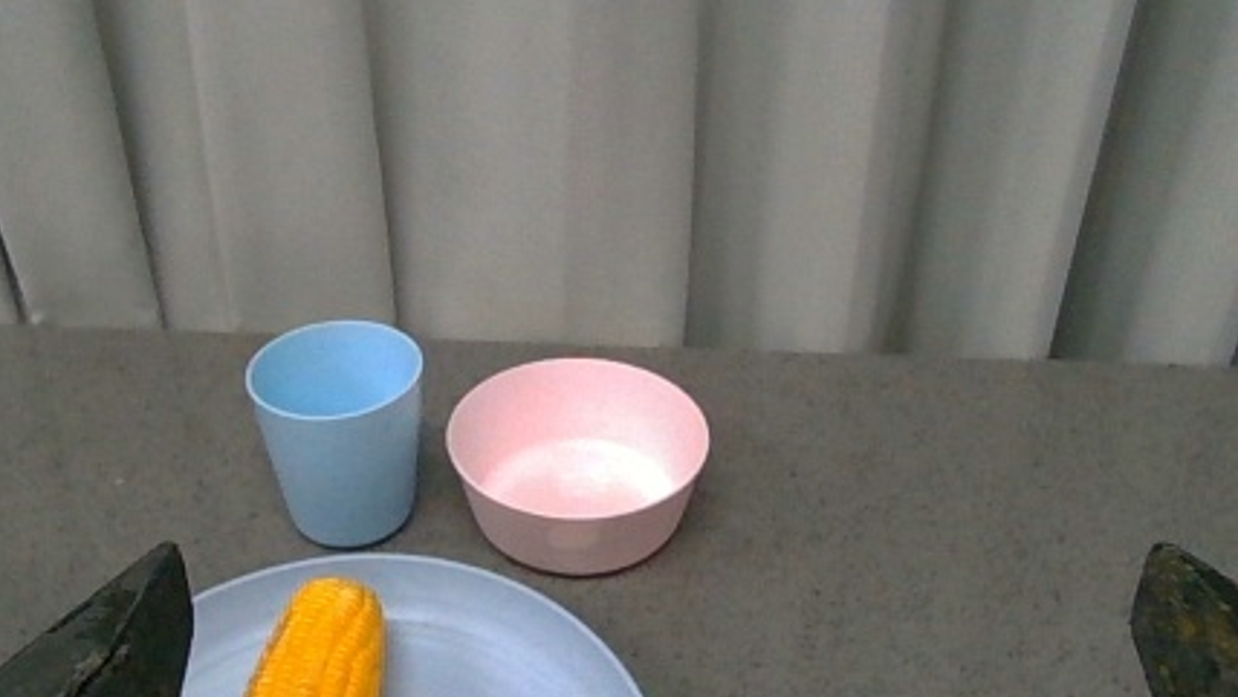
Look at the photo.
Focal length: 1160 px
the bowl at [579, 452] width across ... 11.3 centimetres
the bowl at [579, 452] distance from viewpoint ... 58.0 centimetres
